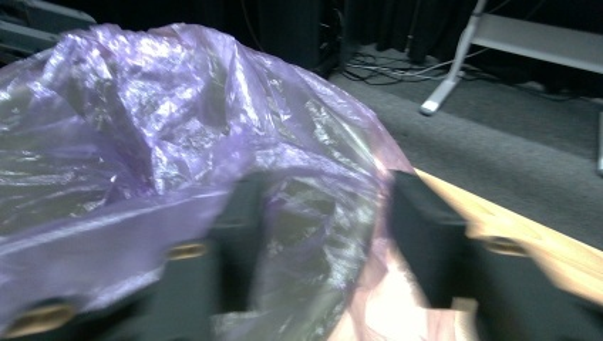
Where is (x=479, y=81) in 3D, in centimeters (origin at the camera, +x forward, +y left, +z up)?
(178.6, -104.1, 51.7)

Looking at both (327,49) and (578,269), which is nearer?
(578,269)

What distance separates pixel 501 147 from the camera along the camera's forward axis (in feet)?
4.61

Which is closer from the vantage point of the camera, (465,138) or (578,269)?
(578,269)

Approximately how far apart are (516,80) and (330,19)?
1.12 meters

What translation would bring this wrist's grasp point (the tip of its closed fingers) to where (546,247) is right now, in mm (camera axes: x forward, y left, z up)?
(218, -256, -77)

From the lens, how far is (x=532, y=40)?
147.5cm

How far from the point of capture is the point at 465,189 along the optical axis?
1240 mm

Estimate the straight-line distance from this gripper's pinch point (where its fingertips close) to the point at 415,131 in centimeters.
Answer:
149.1

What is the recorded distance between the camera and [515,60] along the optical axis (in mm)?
1706

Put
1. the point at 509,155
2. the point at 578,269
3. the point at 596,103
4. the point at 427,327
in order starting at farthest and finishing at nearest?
1. the point at 596,103
2. the point at 509,155
3. the point at 578,269
4. the point at 427,327

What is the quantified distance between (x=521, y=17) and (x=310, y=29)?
3.502ft

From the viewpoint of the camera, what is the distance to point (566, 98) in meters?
1.66

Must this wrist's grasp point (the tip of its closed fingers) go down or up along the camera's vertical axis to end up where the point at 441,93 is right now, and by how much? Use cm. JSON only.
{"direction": "up", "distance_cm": 41.9}

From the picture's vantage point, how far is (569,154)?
1.38m

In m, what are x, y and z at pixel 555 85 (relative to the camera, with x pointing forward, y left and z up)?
(1.684, -1.397, 0.464)

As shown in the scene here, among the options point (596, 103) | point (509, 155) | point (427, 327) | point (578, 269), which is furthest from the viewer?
point (596, 103)

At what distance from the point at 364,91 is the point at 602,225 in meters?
1.14

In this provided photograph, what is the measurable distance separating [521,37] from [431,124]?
600 millimetres

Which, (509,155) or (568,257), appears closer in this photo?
(568,257)

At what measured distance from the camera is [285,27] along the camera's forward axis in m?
1.47

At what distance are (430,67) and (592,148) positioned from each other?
34.40 inches

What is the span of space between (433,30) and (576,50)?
67.7cm

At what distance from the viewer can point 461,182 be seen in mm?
1263

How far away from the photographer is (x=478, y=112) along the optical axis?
1.58m

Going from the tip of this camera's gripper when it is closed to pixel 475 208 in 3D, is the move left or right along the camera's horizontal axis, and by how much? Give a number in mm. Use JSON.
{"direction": "right", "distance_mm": 200}

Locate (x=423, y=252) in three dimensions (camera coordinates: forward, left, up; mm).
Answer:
(78, -31, -21)
